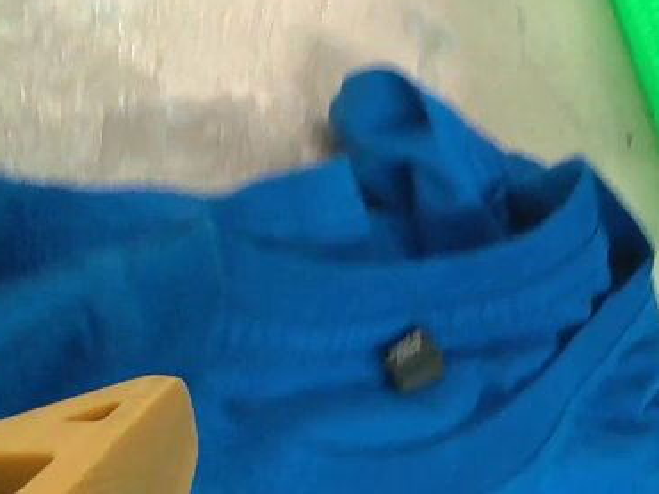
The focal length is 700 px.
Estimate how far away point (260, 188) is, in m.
0.178
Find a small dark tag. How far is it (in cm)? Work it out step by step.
Location: (414, 361)
Endpoints: (388, 372), (438, 348)
Apparent size = √((438 - 388)² + (372 - 348)²) = 55 px
Real size ≈ 1.5 cm
Depth = focal length × real size / apparent size = 700 × 1.5 / 55 = 19.1 cm
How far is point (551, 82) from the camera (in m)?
0.364
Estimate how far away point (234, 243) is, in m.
0.166
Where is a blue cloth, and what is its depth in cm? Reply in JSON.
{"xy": [13, 295], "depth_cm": 13.0}
